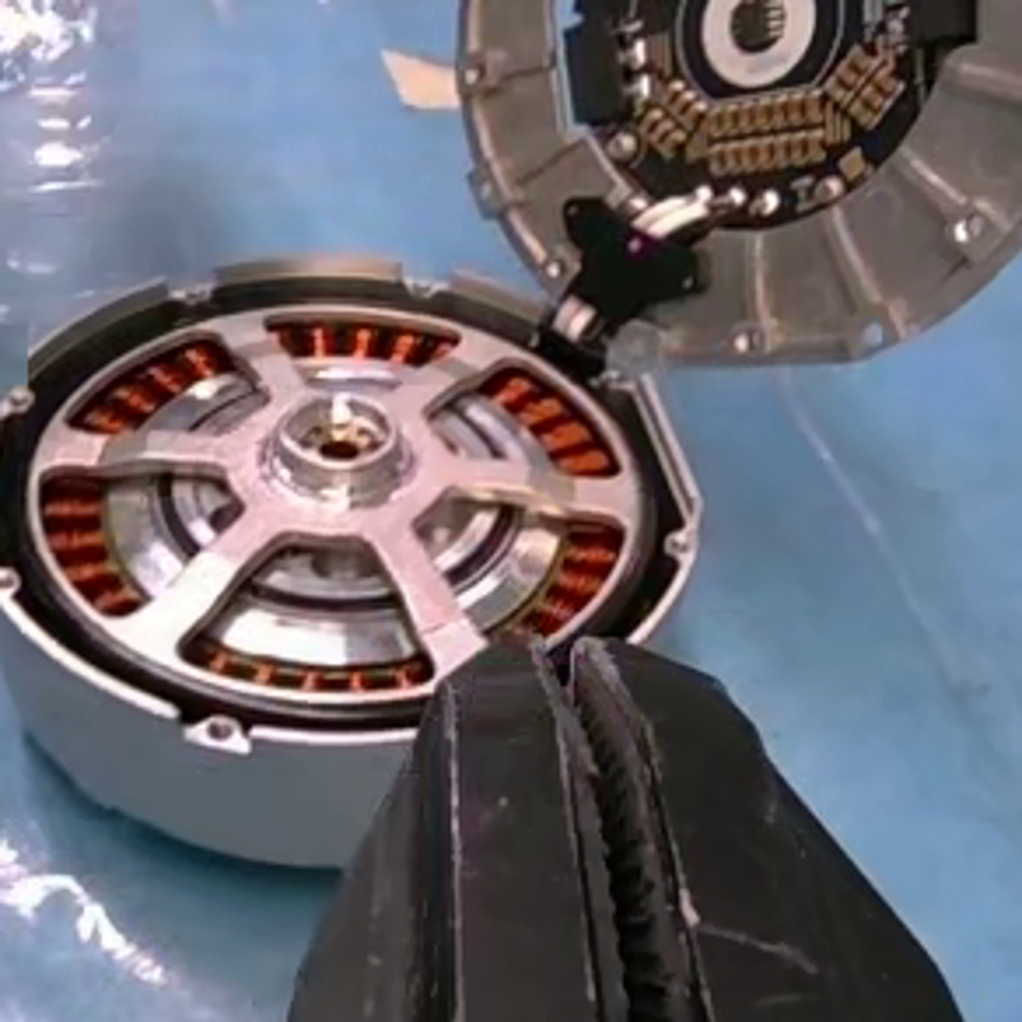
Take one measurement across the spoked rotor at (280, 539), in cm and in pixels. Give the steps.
True span ≈ 9.1 cm
Edges: (29, 727), (556, 333)
Apparent span = √((556 - 29)² + (727 - 333)²) = 658 px
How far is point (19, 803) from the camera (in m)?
0.184
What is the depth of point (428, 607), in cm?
16.1
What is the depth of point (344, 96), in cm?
32.3
